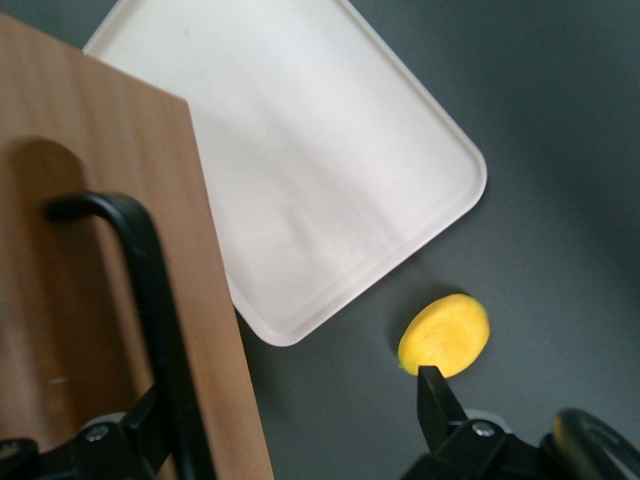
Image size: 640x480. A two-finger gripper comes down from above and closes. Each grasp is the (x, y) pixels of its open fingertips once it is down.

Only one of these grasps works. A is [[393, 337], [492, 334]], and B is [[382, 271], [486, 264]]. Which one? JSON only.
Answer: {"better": "A", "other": "misses"}

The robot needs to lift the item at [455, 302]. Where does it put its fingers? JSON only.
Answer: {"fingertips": [[391, 330], [494, 322]]}

